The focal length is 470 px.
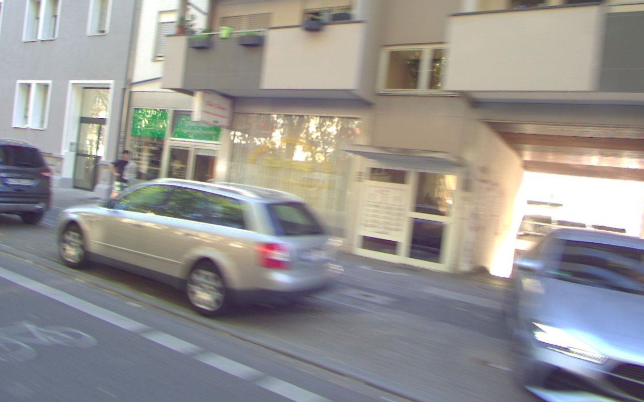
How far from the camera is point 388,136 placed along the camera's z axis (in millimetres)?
11129

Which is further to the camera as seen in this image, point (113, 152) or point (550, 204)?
point (550, 204)

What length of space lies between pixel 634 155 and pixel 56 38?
19.1 meters

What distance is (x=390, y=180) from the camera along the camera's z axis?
1267cm

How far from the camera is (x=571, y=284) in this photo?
15.7 ft

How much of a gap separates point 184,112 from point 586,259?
39.2 ft

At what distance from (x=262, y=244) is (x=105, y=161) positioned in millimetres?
12571

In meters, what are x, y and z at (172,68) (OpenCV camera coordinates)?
(-3.99, -3.42, 12.41)

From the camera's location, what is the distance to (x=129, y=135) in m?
15.3

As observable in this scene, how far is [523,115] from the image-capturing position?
9715mm

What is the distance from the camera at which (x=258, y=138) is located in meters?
13.0

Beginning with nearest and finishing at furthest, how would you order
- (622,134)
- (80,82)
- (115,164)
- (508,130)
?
(622,134) → (508,130) → (115,164) → (80,82)

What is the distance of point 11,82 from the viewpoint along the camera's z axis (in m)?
18.6

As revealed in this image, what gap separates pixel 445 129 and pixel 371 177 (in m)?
2.09

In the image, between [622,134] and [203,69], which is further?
[203,69]

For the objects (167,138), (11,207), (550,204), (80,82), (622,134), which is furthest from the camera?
(550,204)

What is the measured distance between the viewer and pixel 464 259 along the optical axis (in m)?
10.3

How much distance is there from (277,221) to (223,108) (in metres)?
8.33

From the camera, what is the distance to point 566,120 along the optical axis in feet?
30.7

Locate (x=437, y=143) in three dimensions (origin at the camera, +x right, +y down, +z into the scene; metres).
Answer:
(2.54, -1.24, 10.58)

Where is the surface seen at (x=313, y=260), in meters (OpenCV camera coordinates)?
(-0.10, 0.67, 5.54)

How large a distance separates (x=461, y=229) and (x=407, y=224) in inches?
46.2

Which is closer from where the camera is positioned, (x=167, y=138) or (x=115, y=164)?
(x=115, y=164)
